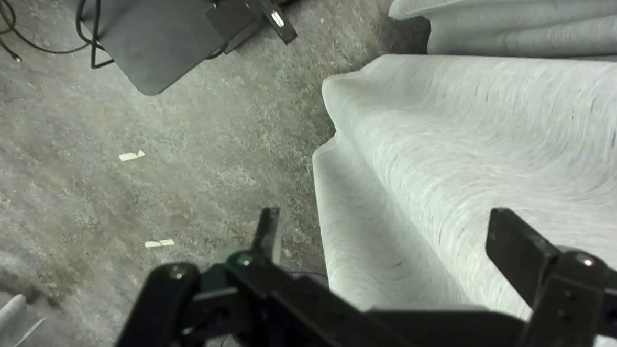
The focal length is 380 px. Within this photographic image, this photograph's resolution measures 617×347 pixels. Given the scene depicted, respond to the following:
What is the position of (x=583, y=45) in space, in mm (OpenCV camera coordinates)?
(414, -194, 580)

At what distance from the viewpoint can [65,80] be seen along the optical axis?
5.047ft

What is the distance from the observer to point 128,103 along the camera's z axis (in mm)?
1561

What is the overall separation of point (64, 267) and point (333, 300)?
2125mm

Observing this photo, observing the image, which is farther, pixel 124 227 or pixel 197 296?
pixel 124 227

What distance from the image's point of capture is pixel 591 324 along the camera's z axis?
0.083 metres

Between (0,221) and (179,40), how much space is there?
1.816 m

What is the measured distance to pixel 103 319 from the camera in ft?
6.262

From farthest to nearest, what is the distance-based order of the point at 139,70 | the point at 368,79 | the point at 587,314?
1. the point at 368,79
2. the point at 139,70
3. the point at 587,314

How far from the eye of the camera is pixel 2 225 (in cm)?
176.2

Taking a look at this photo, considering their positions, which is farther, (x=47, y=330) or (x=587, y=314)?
(x=47, y=330)

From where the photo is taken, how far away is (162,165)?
1633 millimetres

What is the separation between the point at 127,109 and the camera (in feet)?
5.139

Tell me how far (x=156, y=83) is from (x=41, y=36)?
1368 millimetres

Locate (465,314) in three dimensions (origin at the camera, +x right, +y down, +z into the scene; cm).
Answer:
(3.9, 3.5, 9.5)

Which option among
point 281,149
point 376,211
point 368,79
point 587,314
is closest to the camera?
point 587,314

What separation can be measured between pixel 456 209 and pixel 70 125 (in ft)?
5.529

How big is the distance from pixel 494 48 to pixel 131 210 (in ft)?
5.033

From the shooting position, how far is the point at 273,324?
0.096 meters

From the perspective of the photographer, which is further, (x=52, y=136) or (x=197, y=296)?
(x=52, y=136)

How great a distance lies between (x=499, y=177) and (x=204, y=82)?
1333 mm

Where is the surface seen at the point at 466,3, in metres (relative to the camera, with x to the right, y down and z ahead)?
(0.366, -0.393, 0.886)

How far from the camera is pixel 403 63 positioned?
1033 millimetres
